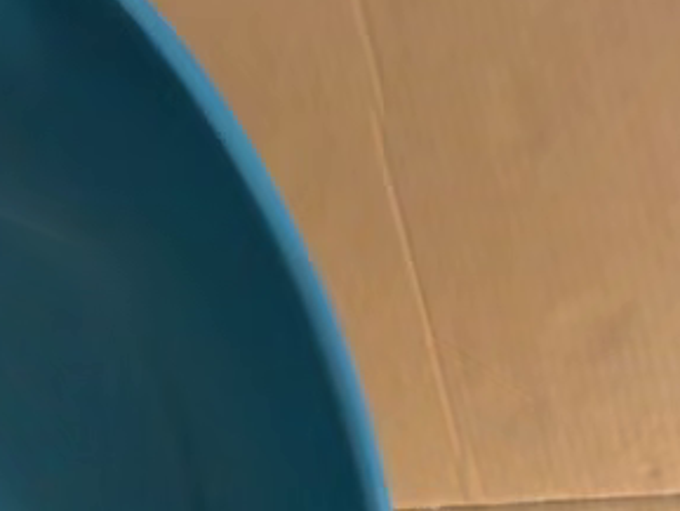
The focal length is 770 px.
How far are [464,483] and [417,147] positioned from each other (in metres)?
0.174

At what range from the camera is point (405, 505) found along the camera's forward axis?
0.406m

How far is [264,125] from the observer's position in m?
0.408

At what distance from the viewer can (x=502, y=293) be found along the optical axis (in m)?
0.365

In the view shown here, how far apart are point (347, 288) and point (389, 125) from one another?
3.39 inches

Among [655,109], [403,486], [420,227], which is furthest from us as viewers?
[403,486]

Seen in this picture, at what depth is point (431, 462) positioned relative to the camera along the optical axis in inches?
15.55

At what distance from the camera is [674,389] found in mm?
337

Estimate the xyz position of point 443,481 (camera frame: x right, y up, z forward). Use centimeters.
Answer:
(5.5, -11.9, 39.4)

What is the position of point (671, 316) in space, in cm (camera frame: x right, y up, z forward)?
(14.9, -2.7, 33.3)

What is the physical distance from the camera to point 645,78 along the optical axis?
0.326m

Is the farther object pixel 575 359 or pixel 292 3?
pixel 292 3

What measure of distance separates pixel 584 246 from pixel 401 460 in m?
0.150

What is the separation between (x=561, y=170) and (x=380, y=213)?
92 millimetres

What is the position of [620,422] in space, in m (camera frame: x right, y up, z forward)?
(0.132, -0.079, 0.350)

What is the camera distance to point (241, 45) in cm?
40.8

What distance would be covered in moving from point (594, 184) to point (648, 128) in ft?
0.107

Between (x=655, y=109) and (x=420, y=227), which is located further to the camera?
(x=420, y=227)

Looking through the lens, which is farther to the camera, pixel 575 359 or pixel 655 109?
pixel 575 359

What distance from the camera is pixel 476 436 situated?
0.382 metres

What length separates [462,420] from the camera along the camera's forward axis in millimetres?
384

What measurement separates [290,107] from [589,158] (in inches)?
6.03

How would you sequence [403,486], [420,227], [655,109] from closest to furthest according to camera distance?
[655,109] → [420,227] → [403,486]
